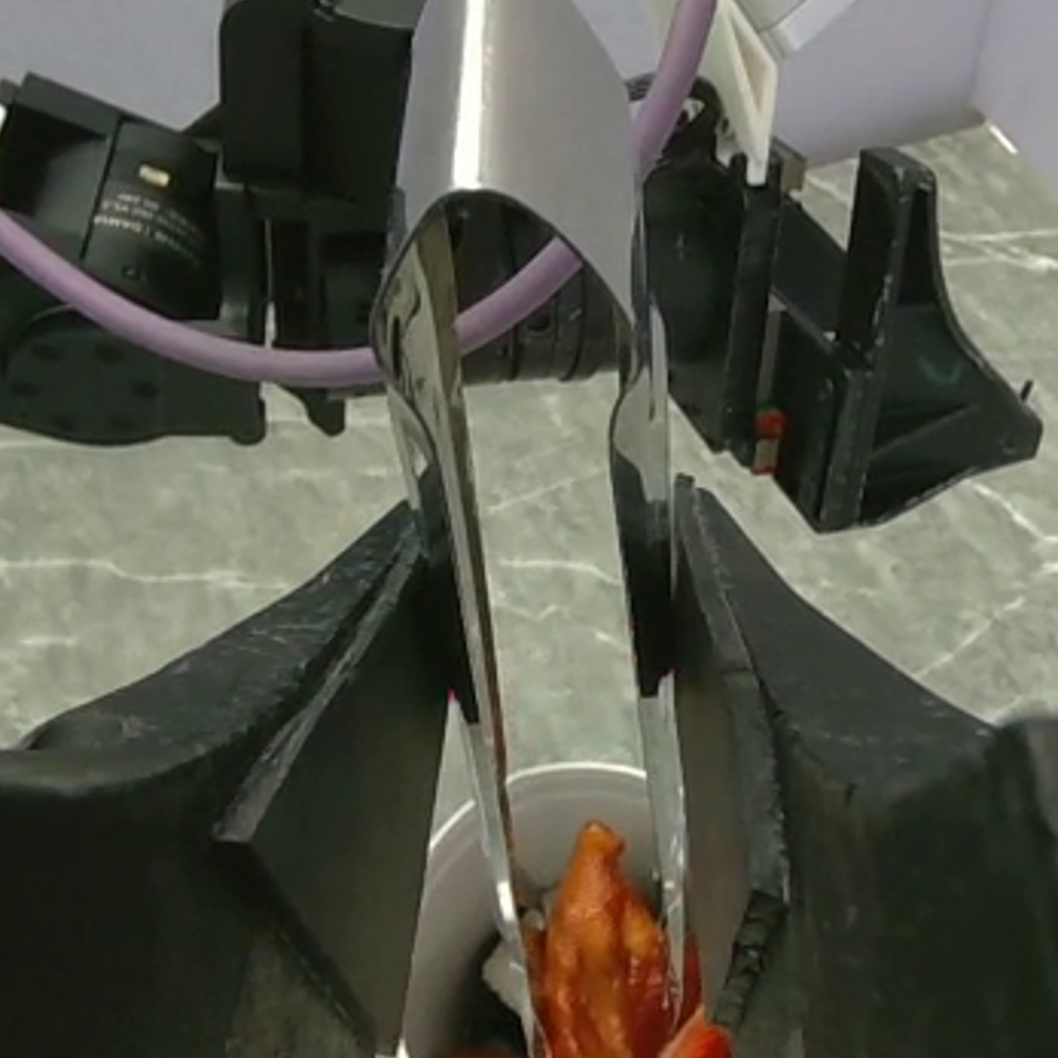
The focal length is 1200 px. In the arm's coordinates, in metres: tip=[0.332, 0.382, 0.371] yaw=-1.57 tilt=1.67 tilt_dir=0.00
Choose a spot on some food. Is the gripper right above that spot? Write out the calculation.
Food: at (626, 1053)
Going straight down, the gripper lands at: (562, 510)
Offset right in the picture ≈ -0.002 m
Offset up in the picture ≈ 0.007 m (measured parallel to the ground, though from here the point appears below the landing spot)
Picture right, in the arm's axes = (cos(yaw), sin(yaw)) = (cos(-1.57), sin(-1.57)) = (0.001, -1.000)
Picture up, in the arm's axes = (-sin(yaw), cos(yaw)) = (1.000, 0.001)
Move = offset right × picture right + offset up × picture up = -0.002 × (0.001, -1.000) + 0.007 × (1.000, 0.001) = (0.007, 0.002) m
New position = tip + move = (0.332, 0.382) + (0.007, 0.002) = (0.339, 0.384) m
Distance to move = √(0.007² + 0.002²) = 0.007 m
Lined up (within 0.02 m)? 0.007 < 0.02, so yes
